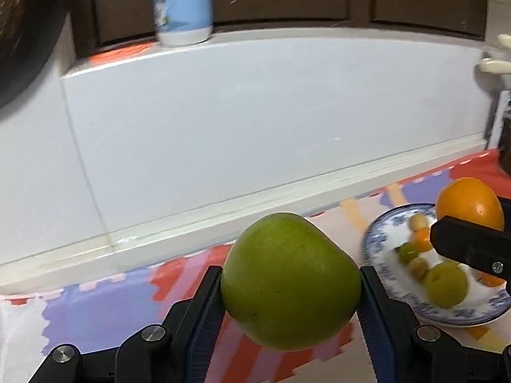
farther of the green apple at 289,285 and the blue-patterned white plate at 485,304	The blue-patterned white plate
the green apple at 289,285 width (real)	4.4 cm
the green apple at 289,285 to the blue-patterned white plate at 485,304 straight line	31.1 cm
